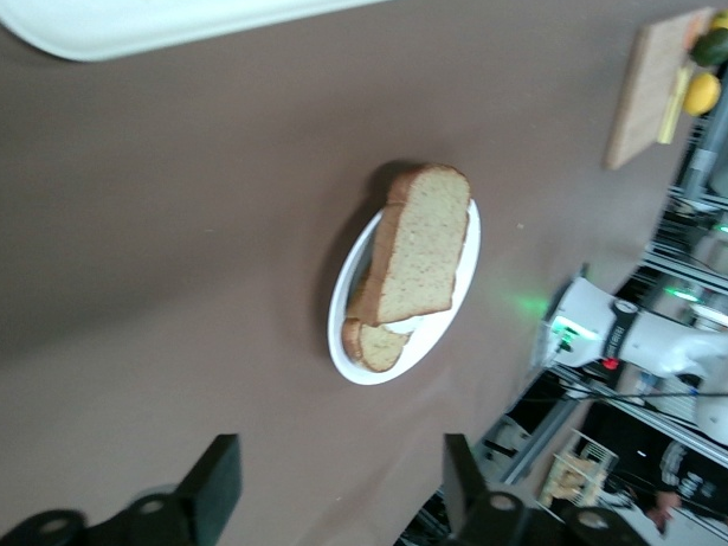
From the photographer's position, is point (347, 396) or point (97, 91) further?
point (347, 396)

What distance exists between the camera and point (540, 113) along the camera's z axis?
23.01 inches

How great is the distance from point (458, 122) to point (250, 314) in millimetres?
283

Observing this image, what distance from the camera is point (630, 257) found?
133.1cm

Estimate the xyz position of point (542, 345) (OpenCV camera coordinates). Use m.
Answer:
(0.390, 0.158, 0.989)

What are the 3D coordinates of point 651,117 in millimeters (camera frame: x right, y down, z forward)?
(566, -305, 890)

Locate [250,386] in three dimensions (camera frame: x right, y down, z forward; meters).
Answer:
(-0.098, 0.098, 0.396)

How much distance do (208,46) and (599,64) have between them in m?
0.602

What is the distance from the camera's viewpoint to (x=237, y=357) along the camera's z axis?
0.372 meters

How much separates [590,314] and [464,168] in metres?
0.573

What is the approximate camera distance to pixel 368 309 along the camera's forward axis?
15.77 inches

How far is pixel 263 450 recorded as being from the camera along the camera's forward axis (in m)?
0.441

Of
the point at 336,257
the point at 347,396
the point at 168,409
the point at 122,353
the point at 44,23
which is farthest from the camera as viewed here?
the point at 347,396

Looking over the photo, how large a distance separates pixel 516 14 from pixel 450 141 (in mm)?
147

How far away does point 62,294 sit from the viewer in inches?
10.24

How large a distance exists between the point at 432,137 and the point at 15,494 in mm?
423

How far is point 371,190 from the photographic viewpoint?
41.3 centimetres

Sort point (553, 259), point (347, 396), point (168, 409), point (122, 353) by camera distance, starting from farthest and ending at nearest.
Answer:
point (553, 259), point (347, 396), point (168, 409), point (122, 353)

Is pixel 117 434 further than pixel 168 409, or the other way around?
pixel 168 409

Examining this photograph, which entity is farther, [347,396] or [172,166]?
[347,396]

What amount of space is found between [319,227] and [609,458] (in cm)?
194.7

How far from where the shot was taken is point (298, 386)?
0.443 metres

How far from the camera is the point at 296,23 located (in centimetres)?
29.9
